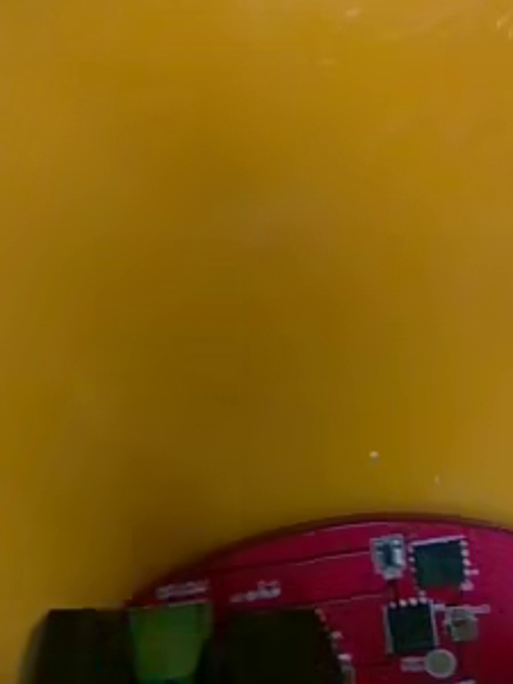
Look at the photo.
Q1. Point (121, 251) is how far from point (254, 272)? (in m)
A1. 0.015 m.

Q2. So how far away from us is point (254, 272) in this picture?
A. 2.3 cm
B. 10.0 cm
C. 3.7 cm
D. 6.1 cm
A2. B. 10.0 cm

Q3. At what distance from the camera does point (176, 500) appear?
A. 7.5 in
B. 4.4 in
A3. B. 4.4 in

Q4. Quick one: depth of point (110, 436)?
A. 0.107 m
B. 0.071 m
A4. A. 0.107 m

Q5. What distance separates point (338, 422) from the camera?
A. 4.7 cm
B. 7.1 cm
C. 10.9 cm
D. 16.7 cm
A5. C. 10.9 cm

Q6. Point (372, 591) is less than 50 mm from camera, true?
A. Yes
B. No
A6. B. No

